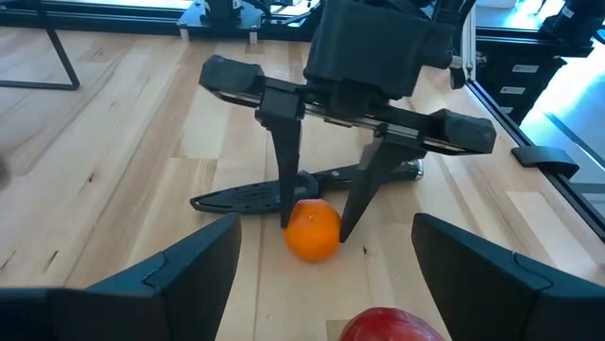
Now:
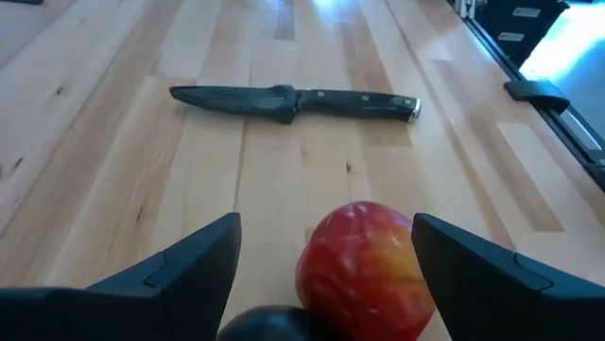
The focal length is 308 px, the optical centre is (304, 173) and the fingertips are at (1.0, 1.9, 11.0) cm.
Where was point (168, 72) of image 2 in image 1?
[190, 153]
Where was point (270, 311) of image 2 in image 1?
out of view
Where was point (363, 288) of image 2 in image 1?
out of view
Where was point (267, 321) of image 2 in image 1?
out of view
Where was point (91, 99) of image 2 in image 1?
[120, 185]
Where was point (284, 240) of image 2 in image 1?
[305, 332]
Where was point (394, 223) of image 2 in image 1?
[415, 335]
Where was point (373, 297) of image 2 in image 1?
out of view
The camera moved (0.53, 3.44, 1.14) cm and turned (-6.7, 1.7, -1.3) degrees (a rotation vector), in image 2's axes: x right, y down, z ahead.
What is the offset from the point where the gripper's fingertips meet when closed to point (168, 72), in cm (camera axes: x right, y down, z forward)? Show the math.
In image 1: (190, 153)
Lens distortion: small
Without the rotation = (190, 153) rotated by (6.7, -1.7, 1.3) degrees = (179, 113)
Disparity in y = 113 - 72 = 41 px
Pixels from centre = 113 - 173 = -60 px
Depth = (focal length × move down - pixels from centre × move ahead) / disparity = (308 × 3.44 - (-60) × 1.14) / 41 = (1059.52 - (-68.4)) / 41 = 1127.92 / 41 = 27.5 cm
Right of the camera ≈ -12.3 cm
Down from the camera ≈ -9.2 cm
Offset = (right, down, depth) - fingertips = (-12.3, -9.2, 27.5) - (1.0, 1.9, 11.0) = (-13.3, -11.1, 16.5) cm
Would closing now pinch that exact spot? no
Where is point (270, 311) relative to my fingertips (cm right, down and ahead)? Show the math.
In image 1: out of view, so can't triangulate
Depth by eye ≈ 11.6 cm
Right of the camera = (x - centre x) × depth / focal length = (270 - 304) × 11.6 / 308 = -1.3 cm
Down from the camera = (y - centre y) × depth / focal length = (311 - 173) × 11.6 / 308 = 5.2 cm
Offset = (right, down, depth) - fingertips = (-1.3, 5.2, 11.6) - (1.0, 1.9, 11.0) = (-2.3, 3.3, 0.6) cm
Would closing now pinch that exact spot? no
